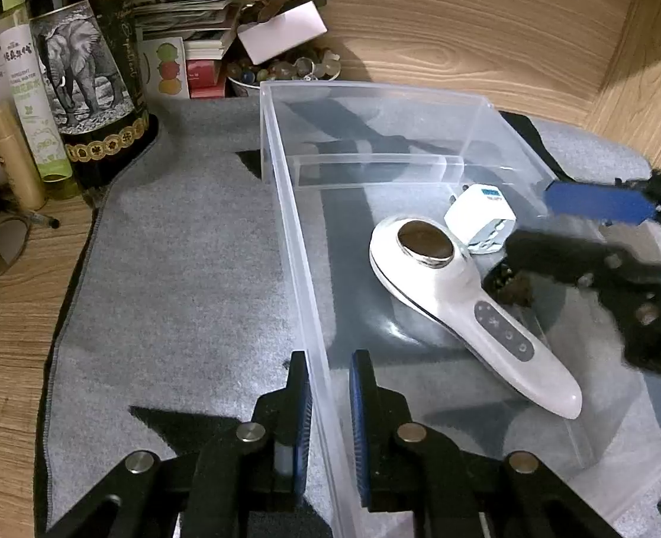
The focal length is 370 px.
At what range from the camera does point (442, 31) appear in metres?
0.343

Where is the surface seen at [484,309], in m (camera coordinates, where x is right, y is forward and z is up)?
(0.080, 0.177, -0.021)

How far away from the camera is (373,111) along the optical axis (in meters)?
0.224

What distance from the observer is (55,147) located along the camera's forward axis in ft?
0.696

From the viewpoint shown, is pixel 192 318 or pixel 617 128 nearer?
pixel 192 318

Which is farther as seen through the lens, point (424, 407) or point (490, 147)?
point (490, 147)

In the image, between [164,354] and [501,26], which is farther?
[501,26]

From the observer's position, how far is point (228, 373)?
16.7 cm

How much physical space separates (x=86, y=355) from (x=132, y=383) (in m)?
0.034

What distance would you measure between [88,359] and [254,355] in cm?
9.3

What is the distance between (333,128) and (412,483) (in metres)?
0.214

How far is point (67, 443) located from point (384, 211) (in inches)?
9.54

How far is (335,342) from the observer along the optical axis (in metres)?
0.184

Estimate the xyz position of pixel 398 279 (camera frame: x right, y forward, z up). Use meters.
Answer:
(0.034, 0.178, -0.005)

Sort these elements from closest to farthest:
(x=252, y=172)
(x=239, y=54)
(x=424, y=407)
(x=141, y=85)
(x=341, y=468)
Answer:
(x=341, y=468)
(x=424, y=407)
(x=141, y=85)
(x=252, y=172)
(x=239, y=54)

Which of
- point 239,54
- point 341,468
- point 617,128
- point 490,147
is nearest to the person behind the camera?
point 341,468

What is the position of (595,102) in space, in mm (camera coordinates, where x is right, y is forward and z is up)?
(412, 410, 260)

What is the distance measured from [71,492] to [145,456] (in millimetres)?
119

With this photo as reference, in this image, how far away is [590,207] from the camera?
14.4cm

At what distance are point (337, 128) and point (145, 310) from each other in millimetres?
165

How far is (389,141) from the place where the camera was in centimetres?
24.7

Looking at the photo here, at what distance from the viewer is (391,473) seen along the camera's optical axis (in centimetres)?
7.0

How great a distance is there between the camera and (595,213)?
0.143m
